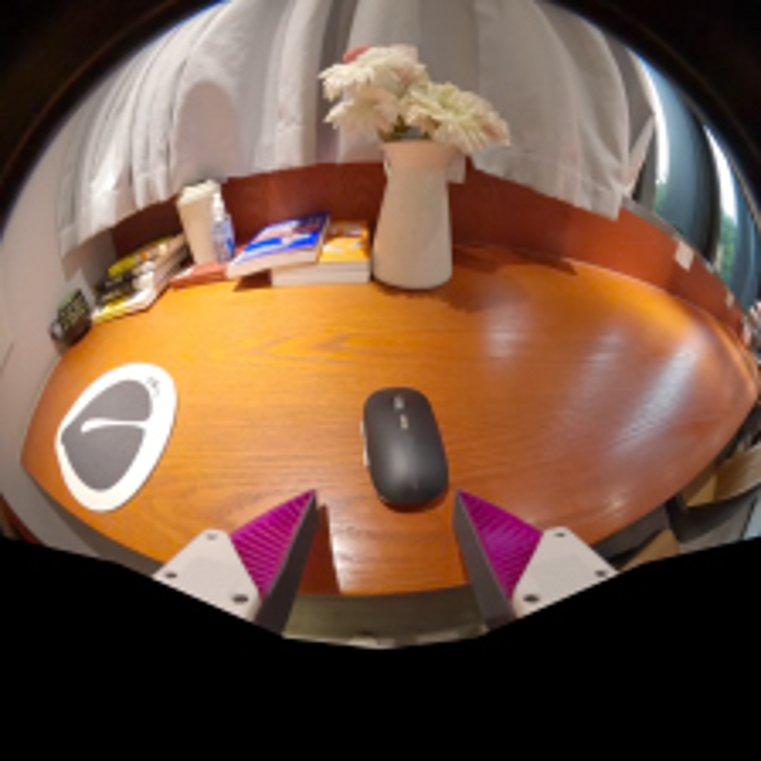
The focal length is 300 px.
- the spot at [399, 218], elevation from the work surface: 102 millimeters
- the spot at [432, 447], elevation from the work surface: 29 millimeters
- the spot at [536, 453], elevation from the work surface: 0 millimeters
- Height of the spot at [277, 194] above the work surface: 114 millimeters
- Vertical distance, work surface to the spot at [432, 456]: 29 millimeters
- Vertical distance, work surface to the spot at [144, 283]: 40 millimeters
